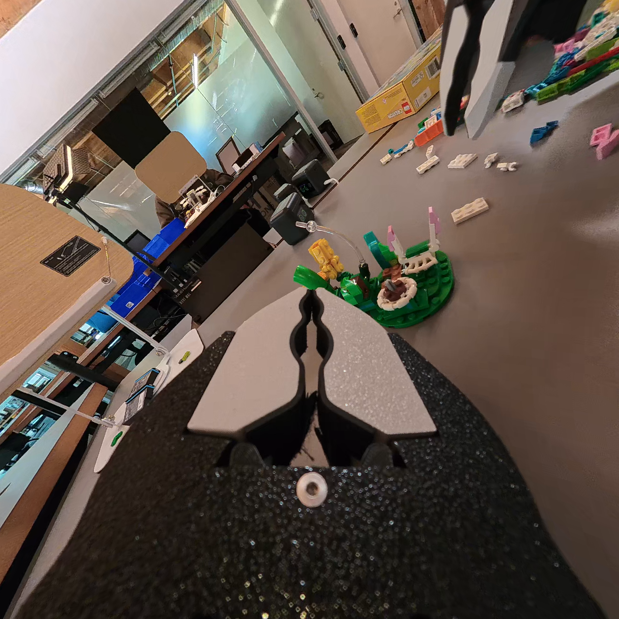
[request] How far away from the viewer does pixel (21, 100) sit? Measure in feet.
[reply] 9 ft
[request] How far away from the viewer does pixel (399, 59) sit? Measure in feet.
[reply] 13 ft
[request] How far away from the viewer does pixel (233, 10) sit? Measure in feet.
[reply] 10 ft
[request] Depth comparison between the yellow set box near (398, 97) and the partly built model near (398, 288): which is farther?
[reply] The yellow set box
